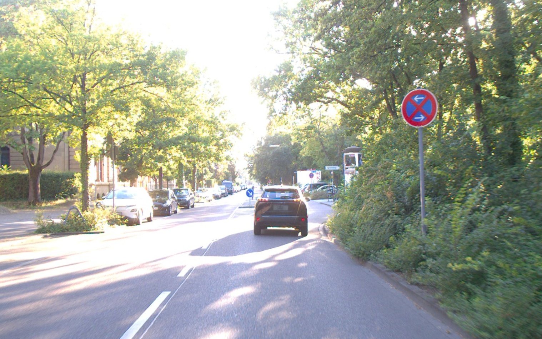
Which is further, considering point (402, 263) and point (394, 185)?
point (394, 185)

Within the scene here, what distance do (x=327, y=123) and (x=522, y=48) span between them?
2540 inches

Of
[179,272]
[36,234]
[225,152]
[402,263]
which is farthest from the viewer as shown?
[225,152]

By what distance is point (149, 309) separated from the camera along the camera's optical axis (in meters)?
7.10

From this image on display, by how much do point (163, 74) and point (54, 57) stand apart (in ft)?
13.3

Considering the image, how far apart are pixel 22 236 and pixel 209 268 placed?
9.30m

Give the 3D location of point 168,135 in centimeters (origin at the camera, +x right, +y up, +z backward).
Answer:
(-651, 208, -3660)

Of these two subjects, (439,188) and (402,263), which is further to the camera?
(439,188)

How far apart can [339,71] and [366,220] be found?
8681mm

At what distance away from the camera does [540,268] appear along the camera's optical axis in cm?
601

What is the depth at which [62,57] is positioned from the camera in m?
22.2

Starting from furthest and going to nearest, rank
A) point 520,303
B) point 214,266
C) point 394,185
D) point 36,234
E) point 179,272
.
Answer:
point 36,234
point 394,185
point 214,266
point 179,272
point 520,303

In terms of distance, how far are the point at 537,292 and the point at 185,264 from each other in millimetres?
6996

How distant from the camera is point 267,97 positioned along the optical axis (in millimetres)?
29810

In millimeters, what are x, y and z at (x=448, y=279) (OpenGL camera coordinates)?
(2187, -1300, -7101)

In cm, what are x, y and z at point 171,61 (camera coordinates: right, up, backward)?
(-353, 365, -2051)

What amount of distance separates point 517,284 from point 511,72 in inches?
293

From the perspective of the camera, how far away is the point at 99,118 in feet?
66.1

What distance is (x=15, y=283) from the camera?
9.50 meters

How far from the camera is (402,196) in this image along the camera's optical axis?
516 inches

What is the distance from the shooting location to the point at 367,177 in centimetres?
1605

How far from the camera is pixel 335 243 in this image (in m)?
15.7

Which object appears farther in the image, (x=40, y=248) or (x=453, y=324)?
(x=40, y=248)
